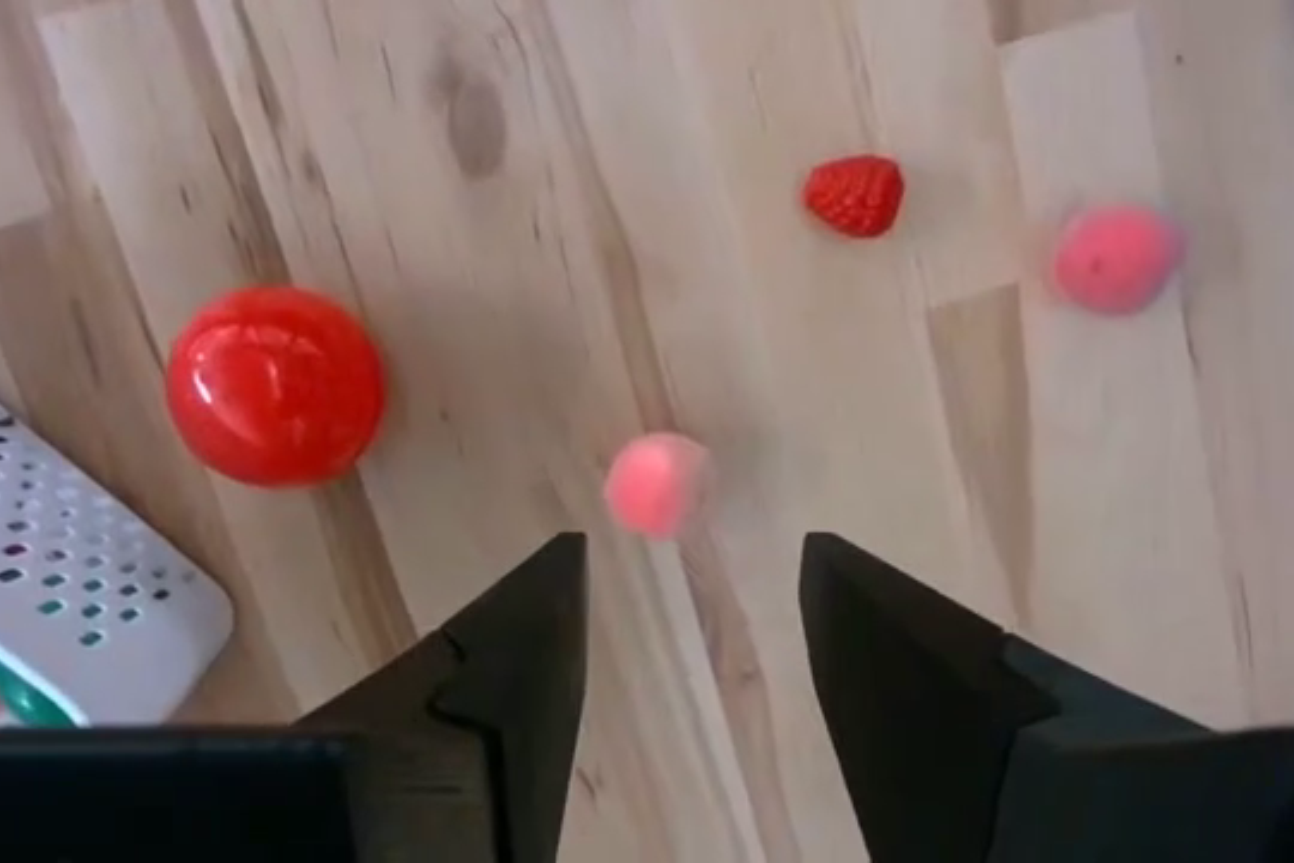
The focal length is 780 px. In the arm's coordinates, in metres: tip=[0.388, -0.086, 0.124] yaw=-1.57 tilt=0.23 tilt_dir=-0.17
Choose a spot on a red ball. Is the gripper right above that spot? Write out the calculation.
Red ball: pixel (279, 396)
Where the gripper would land: (660, 459)
Error right in the image ≈ -0.098 m
Error up in the image ≈ 0.020 m
Image right, in the arm's axes = (cos(yaw), sin(yaw)) = (cos(-1.57), sin(-1.57)) = (0.001, -1.000)
Image up, in the arm's axes = (-sin(yaw), cos(yaw)) = (1.000, 0.001)
Move = error right × image right + error up × image up = -0.098 × (0.001, -1.000) + 0.020 × (1.000, 0.001) = (0.020, 0.098) m
Target = tip + move = (0.388, -0.086) + (0.020, 0.098) = (0.408, 0.012) m
Length of the move = √(0.020² + 0.098²) = 0.100 m
Lined up (within 0.02 m)? 0.100 ≥ 0.02, so no
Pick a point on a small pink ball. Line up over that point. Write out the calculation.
Small pink ball: pixel (657, 475)
Where the gripper would land: (660, 459)
Error right in the image ≈ -0.001 m
Error up in the image ≈ -0.005 m
Image right, in the arm's axes = (cos(yaw), sin(yaw)) = (cos(-1.57), sin(-1.57)) = (0.001, -1.000)
Image up, in the arm's axes = (-sin(yaw), cos(yaw)) = (1.000, 0.001)
Move = error right × image right + error up × image up = -0.001 × (0.001, -1.000) + (-0.005) × (1.000, 0.001) = (-0.005, 0.001) m
Target = tip + move = (0.388, -0.086) + (-0.005, 0.001) = (0.383, -0.085) m
Length of the move = √((-0.005)² + 0.001²) = 0.005 m
Lined up to begin with (within 0.02 m)? 0.005 < 0.02, so yes
